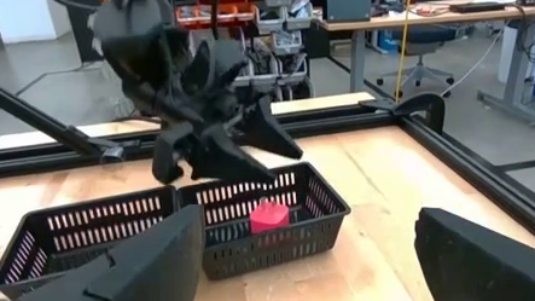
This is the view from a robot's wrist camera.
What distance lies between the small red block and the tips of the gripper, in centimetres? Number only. 27.1
